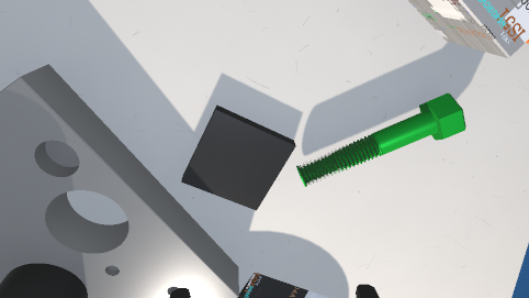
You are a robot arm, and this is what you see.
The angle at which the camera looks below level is 63°.
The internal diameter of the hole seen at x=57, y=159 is 2.3 cm.
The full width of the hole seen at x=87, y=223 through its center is 4.9 cm.
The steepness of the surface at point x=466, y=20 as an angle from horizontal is 90°.
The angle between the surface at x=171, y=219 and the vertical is 1°.
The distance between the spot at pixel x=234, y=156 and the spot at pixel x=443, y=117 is 12.9 cm.
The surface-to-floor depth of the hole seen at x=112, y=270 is 0.5 cm.
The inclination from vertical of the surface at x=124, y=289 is 90°.
